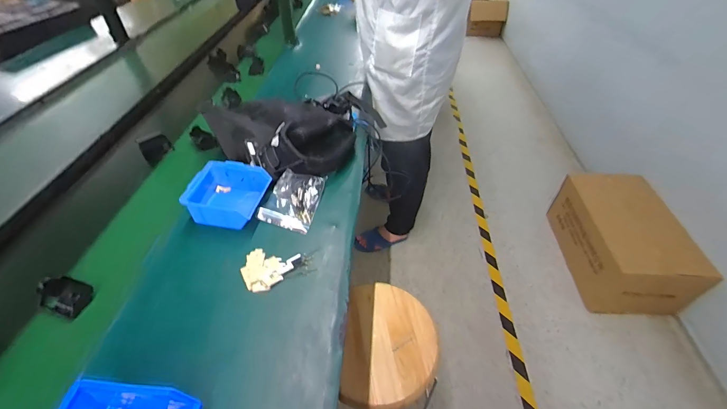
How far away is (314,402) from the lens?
427 millimetres

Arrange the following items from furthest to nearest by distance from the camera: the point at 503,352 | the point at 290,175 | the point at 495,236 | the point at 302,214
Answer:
the point at 495,236, the point at 503,352, the point at 290,175, the point at 302,214

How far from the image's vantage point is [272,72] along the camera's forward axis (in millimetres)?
1187

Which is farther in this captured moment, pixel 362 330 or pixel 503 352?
pixel 503 352

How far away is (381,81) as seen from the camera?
3.375 ft

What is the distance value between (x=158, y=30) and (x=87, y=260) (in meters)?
1.37

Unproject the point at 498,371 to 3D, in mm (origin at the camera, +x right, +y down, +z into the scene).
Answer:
(446, 552, 1103)

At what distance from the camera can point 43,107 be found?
1037 mm

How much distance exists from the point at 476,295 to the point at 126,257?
4.030 ft

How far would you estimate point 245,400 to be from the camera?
437mm

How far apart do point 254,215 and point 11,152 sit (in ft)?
2.59

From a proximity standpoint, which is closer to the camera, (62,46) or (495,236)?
(62,46)

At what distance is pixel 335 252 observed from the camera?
0.62 m

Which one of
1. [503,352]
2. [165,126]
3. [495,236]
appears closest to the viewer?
[165,126]

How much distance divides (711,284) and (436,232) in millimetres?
1006

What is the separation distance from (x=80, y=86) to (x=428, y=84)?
119.4 centimetres

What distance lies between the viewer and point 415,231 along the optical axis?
1714 mm

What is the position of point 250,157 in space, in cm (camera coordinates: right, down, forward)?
(-24.4, -10.1, 72.4)

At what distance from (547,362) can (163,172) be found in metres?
1.29

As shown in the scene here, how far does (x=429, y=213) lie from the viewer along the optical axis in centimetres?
179.7

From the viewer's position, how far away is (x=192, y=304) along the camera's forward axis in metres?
0.54

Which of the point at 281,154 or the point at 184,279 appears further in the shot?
the point at 281,154

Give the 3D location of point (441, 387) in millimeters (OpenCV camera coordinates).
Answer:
(251, 584, 1069)
